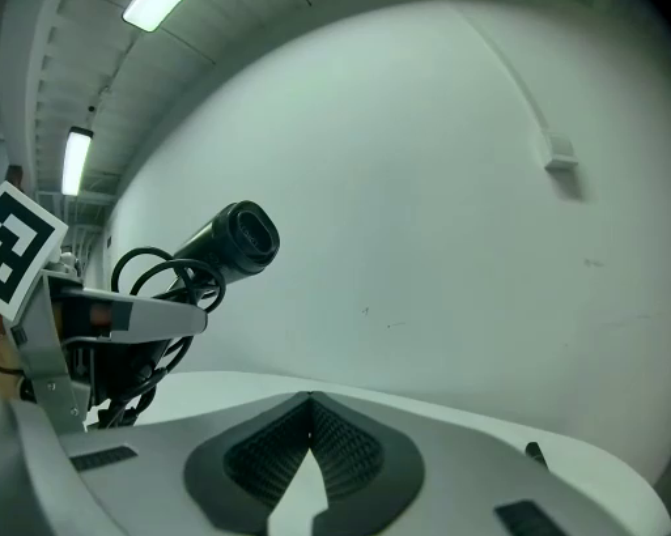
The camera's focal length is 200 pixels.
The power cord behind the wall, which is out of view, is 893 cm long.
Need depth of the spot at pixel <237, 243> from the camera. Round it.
0.15 meters.

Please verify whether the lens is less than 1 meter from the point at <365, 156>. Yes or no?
Yes.

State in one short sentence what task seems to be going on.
No clear task is under way, as the gripper is holding nothing over a mostly bare table.

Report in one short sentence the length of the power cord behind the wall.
The power cord behind the wall is 893 cm long.

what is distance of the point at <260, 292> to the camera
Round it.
0.60 meters.

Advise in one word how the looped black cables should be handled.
Gently

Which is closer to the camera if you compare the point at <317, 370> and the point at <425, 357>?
The point at <425, 357>.

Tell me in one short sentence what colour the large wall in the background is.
The wall is white with a slight green tint.

